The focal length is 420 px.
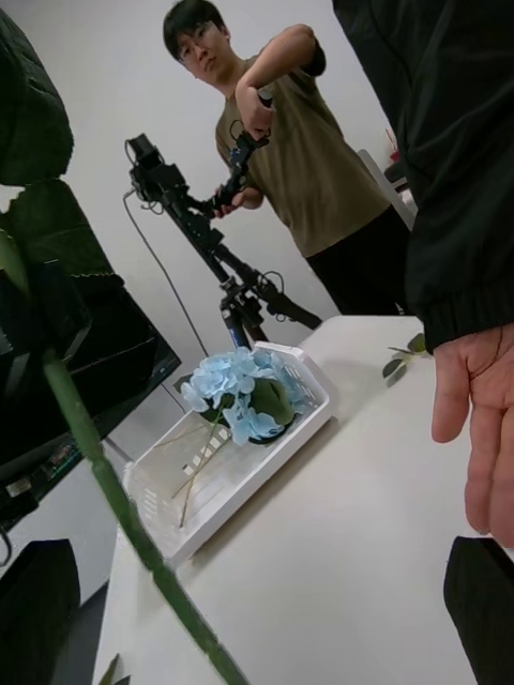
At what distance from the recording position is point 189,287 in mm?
2292

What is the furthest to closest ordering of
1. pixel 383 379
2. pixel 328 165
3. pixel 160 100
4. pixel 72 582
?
pixel 160 100, pixel 328 165, pixel 383 379, pixel 72 582

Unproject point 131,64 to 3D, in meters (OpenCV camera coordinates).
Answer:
(-0.599, -1.391, 2.072)

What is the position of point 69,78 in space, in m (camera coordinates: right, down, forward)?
(-0.904, -1.317, 2.063)

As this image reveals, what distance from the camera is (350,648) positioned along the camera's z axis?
338mm

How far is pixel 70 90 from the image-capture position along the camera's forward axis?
6.799 ft

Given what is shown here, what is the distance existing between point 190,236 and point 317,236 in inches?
21.05

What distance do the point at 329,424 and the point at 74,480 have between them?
6.602 ft

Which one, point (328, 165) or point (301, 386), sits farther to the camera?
point (328, 165)

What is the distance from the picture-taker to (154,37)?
206.1 cm

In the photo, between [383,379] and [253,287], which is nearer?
[383,379]

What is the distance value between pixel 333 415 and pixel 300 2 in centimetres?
239.6

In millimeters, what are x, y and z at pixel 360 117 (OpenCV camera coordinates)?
(603, -1260, 2317)

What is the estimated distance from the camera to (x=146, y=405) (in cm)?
237.1

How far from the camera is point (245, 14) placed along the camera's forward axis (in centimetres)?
212.0

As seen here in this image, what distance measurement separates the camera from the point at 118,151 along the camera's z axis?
2.141 meters

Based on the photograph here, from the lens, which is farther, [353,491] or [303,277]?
[303,277]

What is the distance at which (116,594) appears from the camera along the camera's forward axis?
27.29 inches

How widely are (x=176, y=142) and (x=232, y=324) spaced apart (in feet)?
4.786

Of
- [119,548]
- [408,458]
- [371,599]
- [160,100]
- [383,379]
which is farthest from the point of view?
[160,100]

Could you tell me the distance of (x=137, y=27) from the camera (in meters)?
2.046

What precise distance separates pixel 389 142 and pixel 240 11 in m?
1.035

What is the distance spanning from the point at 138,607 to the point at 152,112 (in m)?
2.200
